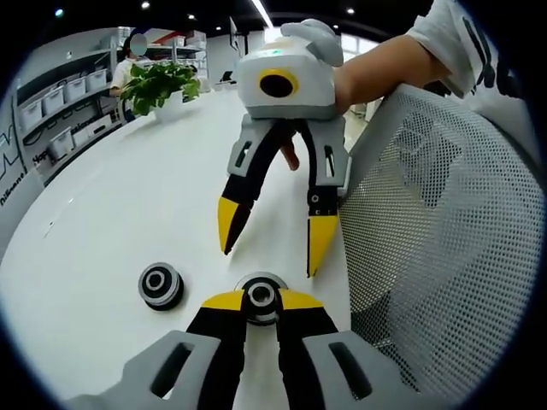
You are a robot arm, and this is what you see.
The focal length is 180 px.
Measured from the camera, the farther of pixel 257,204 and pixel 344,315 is pixel 257,204.
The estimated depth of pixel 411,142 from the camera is 15.2 cm.
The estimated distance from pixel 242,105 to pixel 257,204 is 71.0 cm.
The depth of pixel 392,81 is 15.9 cm.
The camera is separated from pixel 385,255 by 16.1 cm.
